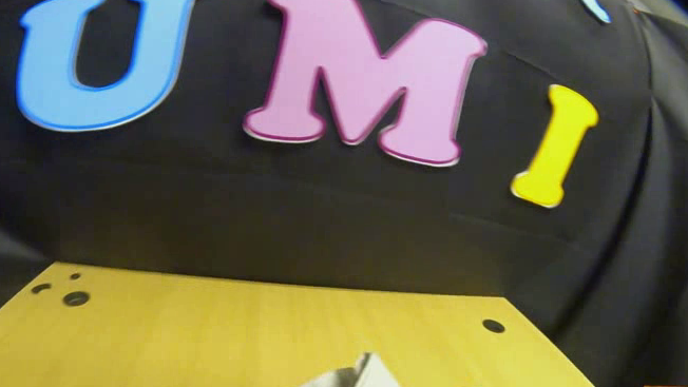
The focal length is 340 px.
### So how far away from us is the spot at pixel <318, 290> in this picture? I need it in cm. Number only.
62.3

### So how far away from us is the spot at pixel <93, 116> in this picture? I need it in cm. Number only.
37.9

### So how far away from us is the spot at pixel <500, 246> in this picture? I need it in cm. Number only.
65.4

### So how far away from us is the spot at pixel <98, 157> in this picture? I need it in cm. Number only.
43.3

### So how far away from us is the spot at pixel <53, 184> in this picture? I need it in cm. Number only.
43.3

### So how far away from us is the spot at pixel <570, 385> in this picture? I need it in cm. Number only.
42.7

